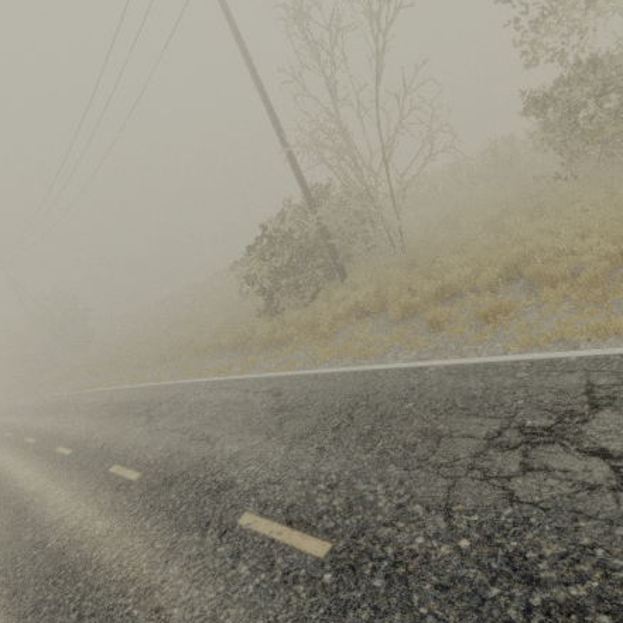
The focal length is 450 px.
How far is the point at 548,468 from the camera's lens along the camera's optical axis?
4151mm

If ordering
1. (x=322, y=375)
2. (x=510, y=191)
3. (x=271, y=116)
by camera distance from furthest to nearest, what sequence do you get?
1. (x=510, y=191)
2. (x=271, y=116)
3. (x=322, y=375)

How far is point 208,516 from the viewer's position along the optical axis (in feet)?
18.7

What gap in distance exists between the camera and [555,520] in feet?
11.9

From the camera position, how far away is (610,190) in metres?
11.6

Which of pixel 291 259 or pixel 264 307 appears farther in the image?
pixel 264 307

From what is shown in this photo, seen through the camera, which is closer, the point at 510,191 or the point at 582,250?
the point at 582,250

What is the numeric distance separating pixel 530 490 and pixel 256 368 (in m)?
8.46

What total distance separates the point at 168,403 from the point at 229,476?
19.4 ft

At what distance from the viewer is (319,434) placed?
6478 millimetres

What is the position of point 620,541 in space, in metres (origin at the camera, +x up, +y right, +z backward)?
(-1.57, 2.06, -3.27)

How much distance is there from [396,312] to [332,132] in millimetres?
5903

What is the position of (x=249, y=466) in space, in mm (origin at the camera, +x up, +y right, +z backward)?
(-2275, -934, -6459)

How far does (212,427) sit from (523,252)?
718cm

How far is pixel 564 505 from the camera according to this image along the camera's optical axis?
3728mm

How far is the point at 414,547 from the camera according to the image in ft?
12.8

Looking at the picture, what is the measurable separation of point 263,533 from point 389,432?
6.40 ft

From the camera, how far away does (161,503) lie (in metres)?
6.57

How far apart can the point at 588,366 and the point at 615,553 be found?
264 centimetres

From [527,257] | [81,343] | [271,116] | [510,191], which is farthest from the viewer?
[81,343]

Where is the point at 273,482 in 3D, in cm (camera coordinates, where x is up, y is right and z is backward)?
(-223, -52, -580)

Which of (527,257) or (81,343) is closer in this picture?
(527,257)

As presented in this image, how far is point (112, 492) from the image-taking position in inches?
307
